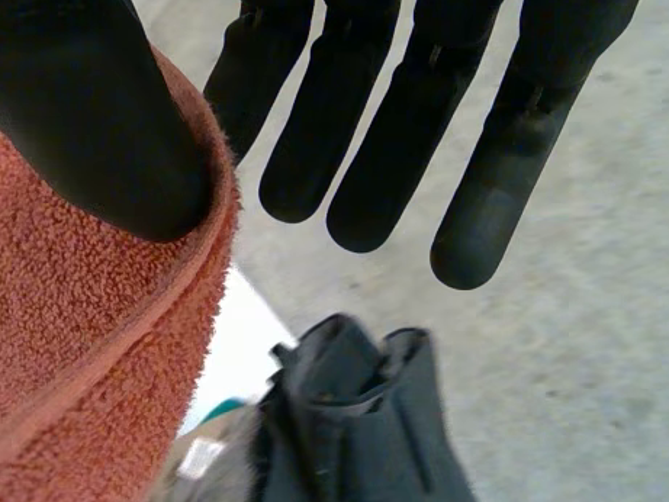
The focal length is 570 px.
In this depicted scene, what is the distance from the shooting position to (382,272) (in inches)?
26.67

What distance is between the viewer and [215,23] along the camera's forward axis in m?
0.649

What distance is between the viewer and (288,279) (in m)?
0.714

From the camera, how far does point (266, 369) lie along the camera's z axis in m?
0.650

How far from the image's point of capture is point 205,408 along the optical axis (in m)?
0.534

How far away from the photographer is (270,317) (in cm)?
72.2
